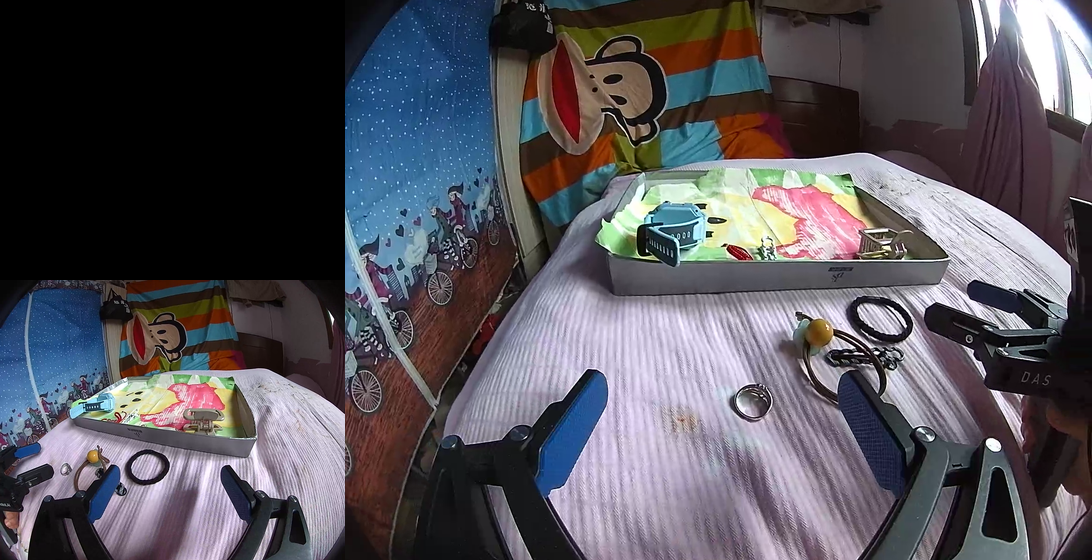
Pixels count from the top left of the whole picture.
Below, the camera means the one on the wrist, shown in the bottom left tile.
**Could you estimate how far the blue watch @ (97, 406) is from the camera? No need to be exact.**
24 cm

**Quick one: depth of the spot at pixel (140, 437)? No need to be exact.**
19 cm

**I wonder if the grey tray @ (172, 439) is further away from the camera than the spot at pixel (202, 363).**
no

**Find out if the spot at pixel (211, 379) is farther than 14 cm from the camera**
yes

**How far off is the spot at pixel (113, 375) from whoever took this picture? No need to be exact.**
120 cm

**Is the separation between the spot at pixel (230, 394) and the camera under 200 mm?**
no

